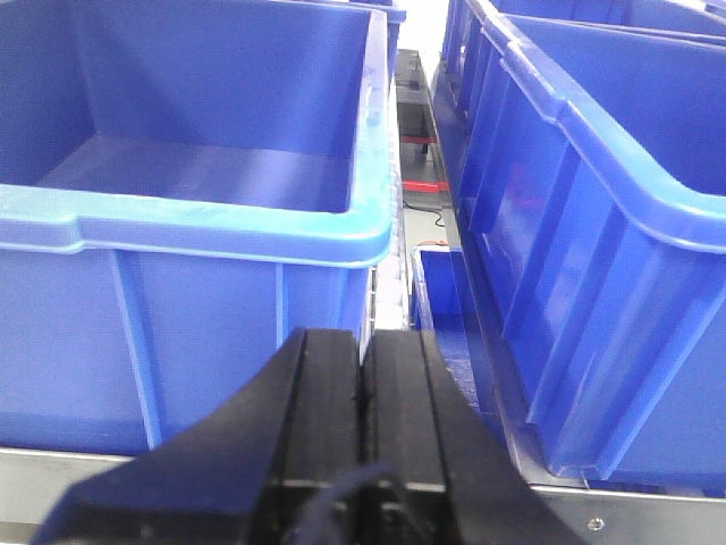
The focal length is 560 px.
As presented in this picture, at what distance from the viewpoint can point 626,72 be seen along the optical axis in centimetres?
52.8

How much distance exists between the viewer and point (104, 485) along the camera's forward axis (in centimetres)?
5.9

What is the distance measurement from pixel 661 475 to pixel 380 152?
8.95 inches

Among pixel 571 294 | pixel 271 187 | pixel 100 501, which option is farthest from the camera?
pixel 271 187

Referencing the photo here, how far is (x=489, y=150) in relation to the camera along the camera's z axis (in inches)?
19.61

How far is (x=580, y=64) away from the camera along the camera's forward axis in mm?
523

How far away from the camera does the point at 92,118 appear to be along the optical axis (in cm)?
63.5

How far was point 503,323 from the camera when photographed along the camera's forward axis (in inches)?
16.32

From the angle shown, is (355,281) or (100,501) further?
(355,281)

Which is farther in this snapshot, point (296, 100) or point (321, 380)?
point (296, 100)

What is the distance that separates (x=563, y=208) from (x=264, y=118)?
41.2cm

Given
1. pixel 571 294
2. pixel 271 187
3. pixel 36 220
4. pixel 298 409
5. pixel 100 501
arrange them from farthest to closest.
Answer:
pixel 271 187
pixel 571 294
pixel 36 220
pixel 298 409
pixel 100 501

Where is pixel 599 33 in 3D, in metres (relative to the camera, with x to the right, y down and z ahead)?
(0.226, -0.193, 0.512)

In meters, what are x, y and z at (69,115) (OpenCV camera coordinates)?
(-0.283, -0.134, 0.575)

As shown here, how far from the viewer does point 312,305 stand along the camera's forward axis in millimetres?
237

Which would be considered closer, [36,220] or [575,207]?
[36,220]

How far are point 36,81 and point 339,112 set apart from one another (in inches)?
11.36

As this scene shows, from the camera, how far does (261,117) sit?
637 mm

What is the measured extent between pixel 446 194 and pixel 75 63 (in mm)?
410

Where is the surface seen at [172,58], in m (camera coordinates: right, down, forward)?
(-0.188, -0.202, 0.606)

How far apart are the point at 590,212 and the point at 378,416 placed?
220 mm

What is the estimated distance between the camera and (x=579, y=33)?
1.676 feet

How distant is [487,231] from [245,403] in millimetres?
412
